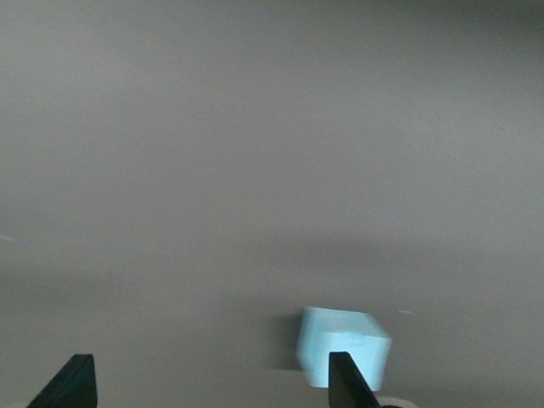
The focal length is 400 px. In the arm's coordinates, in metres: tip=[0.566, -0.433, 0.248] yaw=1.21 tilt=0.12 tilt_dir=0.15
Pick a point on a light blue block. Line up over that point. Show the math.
Light blue block: pixel (330, 331)
Where the gripper would land: (213, 241)
Error right in the image ≈ 0.115 m
Error up in the image ≈ -0.090 m
Image right, in the arm's axes = (cos(yaw), sin(yaw)) = (cos(1.21), sin(1.21)) = (0.353, 0.936)
Image up, in the arm's axes = (-sin(yaw), cos(yaw)) = (-0.936, 0.353)
Move = error right × image right + error up × image up = 0.115 × (0.353, 0.936) + (-0.090) × (-0.936, 0.353) = (0.125, 0.076) m
Goal = tip + move = (0.566, -0.433) + (0.125, 0.076) = (0.691, -0.357) m
Length of the move = √(0.125² + 0.076²) = 0.146 m
Lined up already (within 0.02 m)? 0.146 ≥ 0.02, so no
